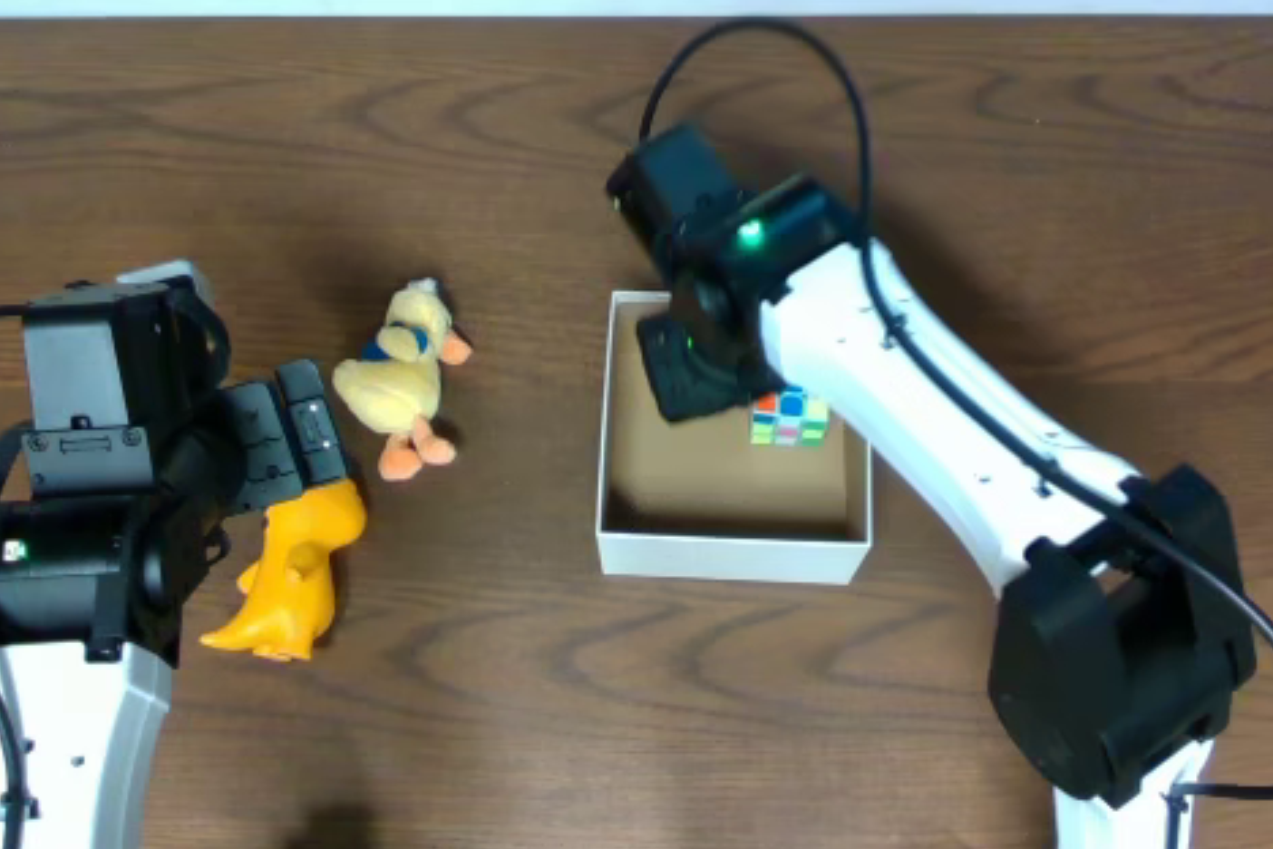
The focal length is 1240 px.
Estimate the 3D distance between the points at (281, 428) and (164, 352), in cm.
11.1
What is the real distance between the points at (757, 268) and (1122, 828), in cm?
30.2
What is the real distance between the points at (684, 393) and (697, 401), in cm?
1.0
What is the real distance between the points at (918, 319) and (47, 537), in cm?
36.5
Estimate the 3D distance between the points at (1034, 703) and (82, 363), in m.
0.407
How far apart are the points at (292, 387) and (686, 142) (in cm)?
24.5
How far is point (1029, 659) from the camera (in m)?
0.486
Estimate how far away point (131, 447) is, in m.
0.505
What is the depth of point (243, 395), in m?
0.627
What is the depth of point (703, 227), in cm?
64.9
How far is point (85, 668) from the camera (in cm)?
44.1
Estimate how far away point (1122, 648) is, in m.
0.474
